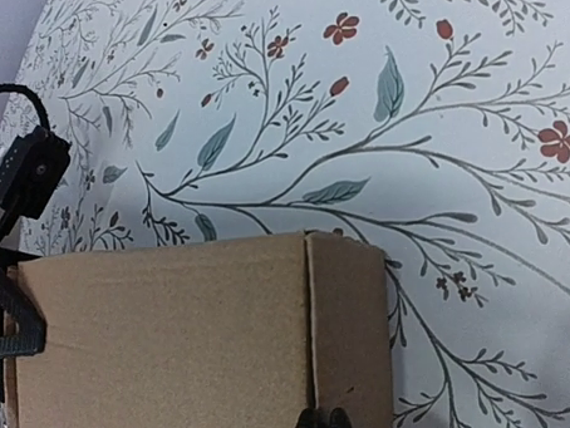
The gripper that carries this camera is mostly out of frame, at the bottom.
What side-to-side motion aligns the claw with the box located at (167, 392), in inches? 1.9 in to the left
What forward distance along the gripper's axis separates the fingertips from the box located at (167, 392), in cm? around 2.1 cm
